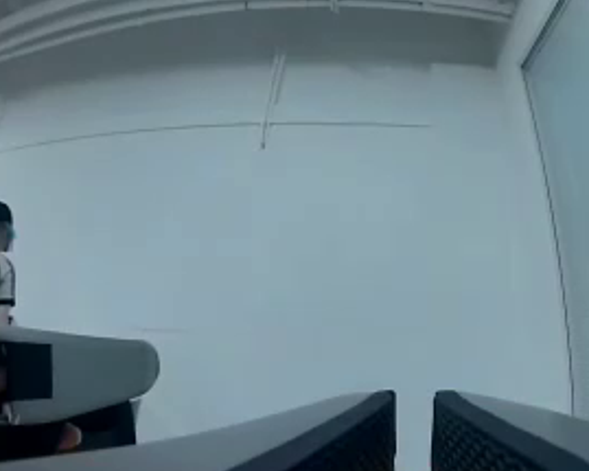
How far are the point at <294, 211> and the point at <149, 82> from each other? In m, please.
1.25 m
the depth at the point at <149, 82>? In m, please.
1.92 m
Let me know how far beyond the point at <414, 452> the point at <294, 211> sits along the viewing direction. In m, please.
0.39 m
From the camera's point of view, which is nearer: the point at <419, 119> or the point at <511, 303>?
The point at <511, 303>
